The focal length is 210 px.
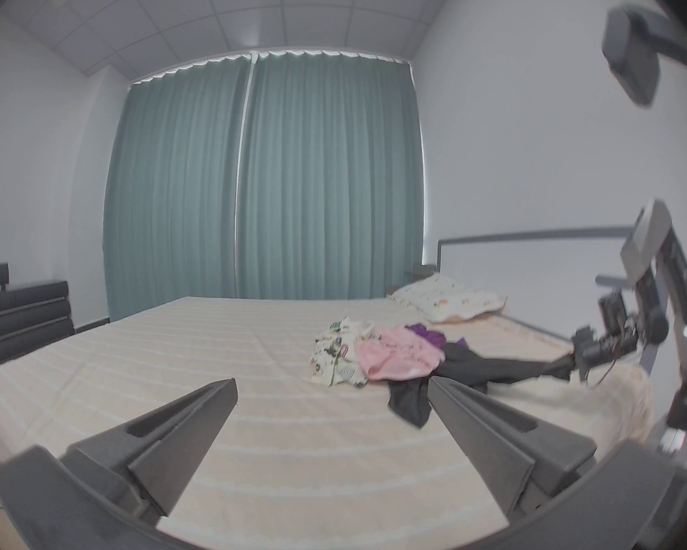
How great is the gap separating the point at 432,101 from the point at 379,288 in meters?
1.826

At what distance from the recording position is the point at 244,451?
0.263 m

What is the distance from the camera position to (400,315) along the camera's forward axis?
1.129m

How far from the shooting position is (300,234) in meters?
1.795

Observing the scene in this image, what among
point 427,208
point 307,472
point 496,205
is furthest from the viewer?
point 427,208

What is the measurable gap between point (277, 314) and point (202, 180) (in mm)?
1509

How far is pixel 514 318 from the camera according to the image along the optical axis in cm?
89.4

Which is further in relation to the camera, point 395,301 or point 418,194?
point 418,194

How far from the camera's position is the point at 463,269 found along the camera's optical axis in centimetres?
132.7

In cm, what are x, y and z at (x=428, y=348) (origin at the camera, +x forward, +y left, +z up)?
(57.1, -24.6, -20.9)

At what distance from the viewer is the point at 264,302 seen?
1356 millimetres

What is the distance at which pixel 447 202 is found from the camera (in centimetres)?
153.6

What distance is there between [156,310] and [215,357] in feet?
2.570

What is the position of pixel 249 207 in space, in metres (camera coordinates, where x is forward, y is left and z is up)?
(1.702, 0.806, 0.594)

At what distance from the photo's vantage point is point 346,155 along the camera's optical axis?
177.4 centimetres

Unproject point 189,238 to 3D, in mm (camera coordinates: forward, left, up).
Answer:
(1645, 1399, 341)

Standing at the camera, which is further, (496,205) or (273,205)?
(273,205)

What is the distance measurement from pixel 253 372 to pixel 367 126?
214.5cm

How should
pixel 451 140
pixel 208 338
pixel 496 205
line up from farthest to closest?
1. pixel 451 140
2. pixel 496 205
3. pixel 208 338

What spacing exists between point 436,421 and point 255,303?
1.233 meters

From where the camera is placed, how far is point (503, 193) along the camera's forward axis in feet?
3.237

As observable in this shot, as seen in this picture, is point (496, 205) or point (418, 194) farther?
point (418, 194)

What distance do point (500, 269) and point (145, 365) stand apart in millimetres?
1560
